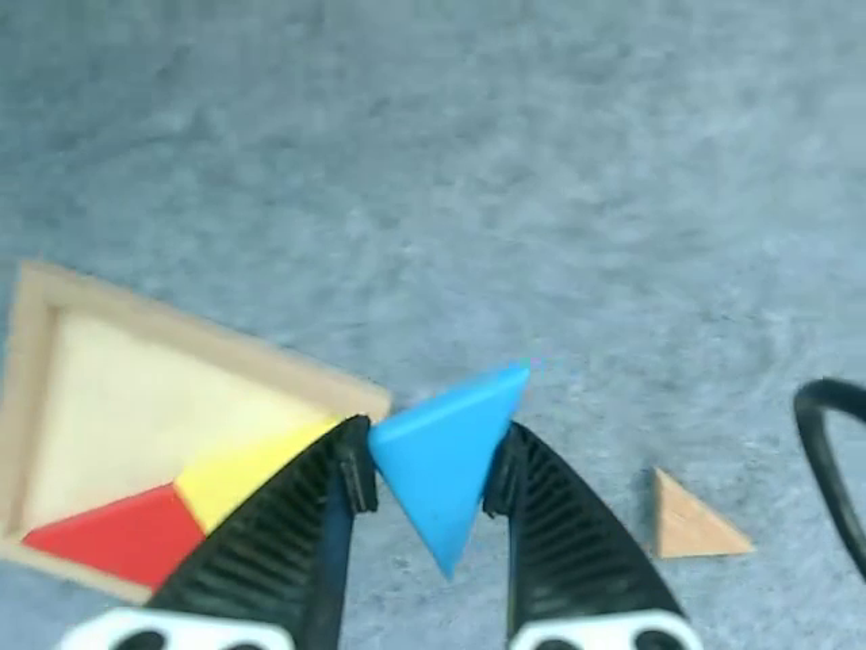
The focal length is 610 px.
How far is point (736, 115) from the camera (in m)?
0.17
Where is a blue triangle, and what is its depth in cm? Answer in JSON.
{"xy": [435, 450], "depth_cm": 11.4}
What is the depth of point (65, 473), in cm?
22.3
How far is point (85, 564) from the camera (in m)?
0.23
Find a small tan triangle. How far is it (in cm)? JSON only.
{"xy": [693, 531], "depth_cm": 21.4}
